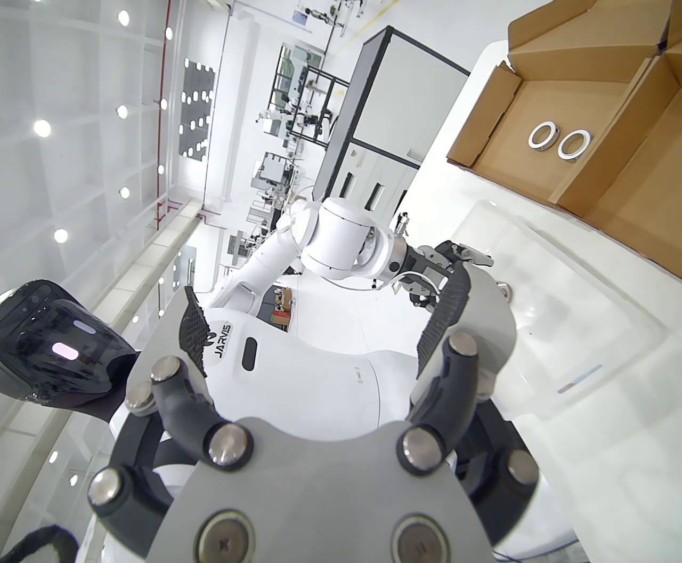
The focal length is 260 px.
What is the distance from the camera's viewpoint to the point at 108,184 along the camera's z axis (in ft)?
13.661

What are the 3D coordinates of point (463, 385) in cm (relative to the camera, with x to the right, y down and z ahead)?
(3.5, 2.9, 6.4)

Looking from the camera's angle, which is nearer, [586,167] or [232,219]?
[586,167]

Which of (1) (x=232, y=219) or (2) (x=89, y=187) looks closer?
(2) (x=89, y=187)

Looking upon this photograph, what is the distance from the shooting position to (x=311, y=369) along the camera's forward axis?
487 mm

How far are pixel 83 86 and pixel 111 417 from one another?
4.909 meters

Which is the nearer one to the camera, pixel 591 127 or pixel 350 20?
pixel 591 127

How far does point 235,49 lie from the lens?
434.5cm

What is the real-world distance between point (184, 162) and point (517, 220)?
640.2 cm

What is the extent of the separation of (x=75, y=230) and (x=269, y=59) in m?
4.275

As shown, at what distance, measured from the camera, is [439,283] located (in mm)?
385

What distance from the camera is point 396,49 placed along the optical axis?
0.831 meters

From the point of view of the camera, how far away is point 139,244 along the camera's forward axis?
5.194 m

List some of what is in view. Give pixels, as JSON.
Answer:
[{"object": "clear tray", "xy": [559, 320]}]

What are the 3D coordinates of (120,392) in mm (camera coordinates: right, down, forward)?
(-355, 205, 431)

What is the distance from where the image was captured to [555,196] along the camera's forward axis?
1.106 feet

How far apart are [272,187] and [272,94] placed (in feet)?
5.698

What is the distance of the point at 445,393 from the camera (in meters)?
0.063
